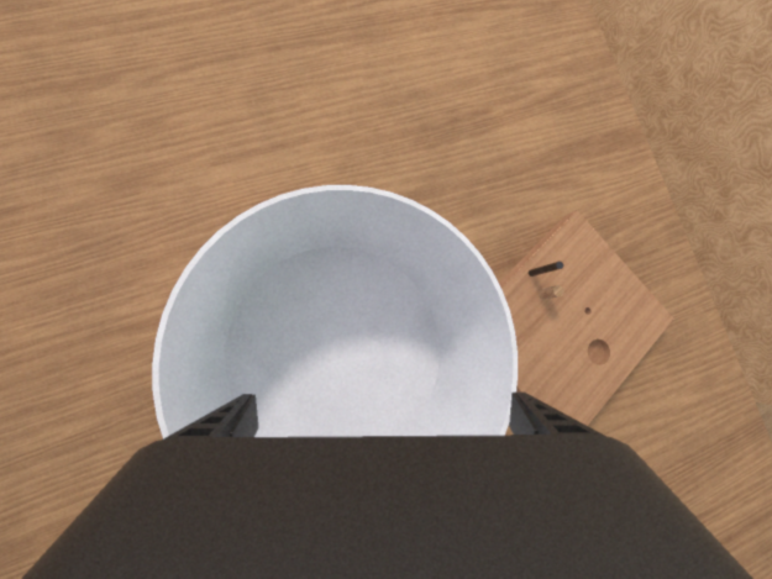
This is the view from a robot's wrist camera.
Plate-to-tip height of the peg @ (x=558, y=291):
2.2 cm
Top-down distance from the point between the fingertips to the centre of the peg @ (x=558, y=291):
17.5 cm
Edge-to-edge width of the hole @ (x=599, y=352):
2.2 cm
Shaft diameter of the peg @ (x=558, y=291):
0.9 cm
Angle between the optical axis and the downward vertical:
13°
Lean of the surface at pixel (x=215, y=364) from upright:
8°
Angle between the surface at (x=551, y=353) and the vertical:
90°
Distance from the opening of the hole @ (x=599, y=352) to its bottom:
0.8 cm
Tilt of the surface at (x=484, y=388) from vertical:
4°
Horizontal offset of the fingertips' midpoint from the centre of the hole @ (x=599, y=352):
21.2 cm
